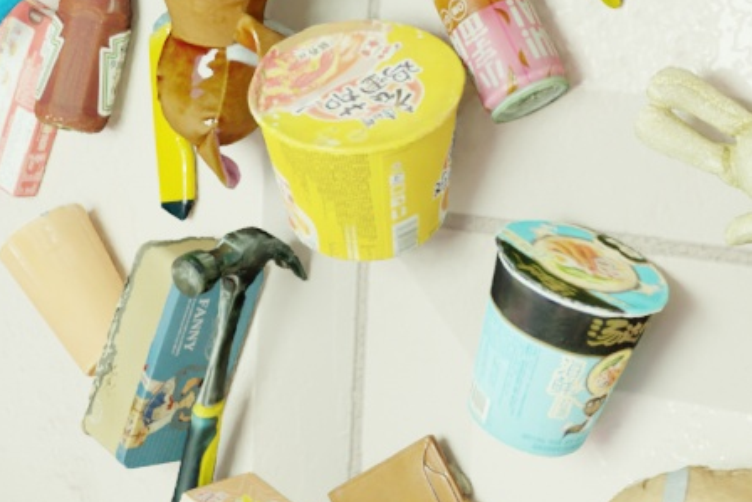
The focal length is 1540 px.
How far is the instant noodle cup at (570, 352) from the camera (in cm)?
95.8
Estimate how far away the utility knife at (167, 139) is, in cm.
118.3
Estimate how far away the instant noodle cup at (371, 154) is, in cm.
100.2
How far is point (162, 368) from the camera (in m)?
1.111
